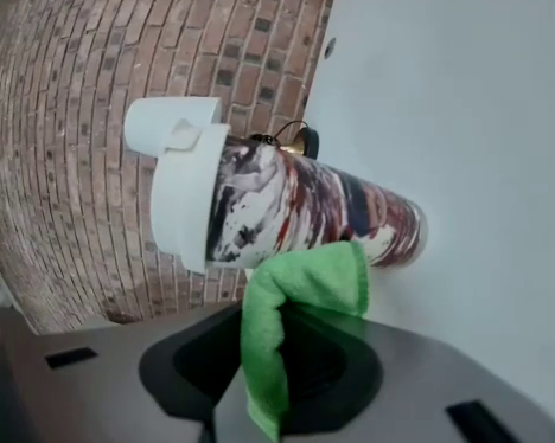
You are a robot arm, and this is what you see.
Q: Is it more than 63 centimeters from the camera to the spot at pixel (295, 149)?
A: no
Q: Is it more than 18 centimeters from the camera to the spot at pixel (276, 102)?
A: yes
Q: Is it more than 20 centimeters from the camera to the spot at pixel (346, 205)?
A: no
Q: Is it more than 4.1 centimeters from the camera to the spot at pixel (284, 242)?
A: yes
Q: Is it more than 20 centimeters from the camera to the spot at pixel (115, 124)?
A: yes
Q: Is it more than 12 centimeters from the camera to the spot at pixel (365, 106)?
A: yes
